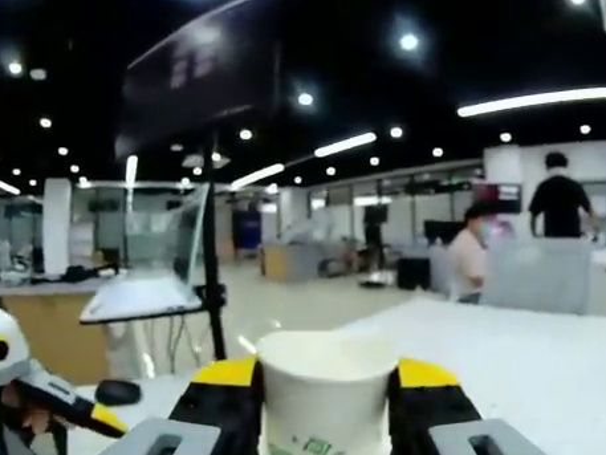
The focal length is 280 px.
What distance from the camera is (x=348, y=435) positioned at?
0.078m

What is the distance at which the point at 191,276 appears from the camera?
53.1 centimetres

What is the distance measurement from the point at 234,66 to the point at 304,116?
3805 mm

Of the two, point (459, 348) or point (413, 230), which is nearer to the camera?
point (459, 348)

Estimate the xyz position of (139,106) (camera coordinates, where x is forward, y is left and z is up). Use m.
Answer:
(0.663, 0.477, 0.350)

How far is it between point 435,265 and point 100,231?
618.9cm

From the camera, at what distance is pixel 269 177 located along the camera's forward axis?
18.928ft

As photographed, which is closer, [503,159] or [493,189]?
[493,189]

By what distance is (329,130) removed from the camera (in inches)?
183.76

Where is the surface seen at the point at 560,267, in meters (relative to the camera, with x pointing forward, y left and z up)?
(0.661, -0.884, -0.131)

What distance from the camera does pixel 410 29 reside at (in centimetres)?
192.4

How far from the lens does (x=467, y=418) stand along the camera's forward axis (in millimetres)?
57

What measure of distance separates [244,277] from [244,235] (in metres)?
0.873

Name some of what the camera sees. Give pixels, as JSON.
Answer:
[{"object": "white table", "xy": [573, 378]}]

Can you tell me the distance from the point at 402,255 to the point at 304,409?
15.565 ft

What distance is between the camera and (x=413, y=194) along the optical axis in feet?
16.921

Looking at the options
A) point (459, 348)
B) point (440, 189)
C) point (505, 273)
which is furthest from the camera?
point (440, 189)

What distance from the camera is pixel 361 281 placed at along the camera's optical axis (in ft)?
16.271
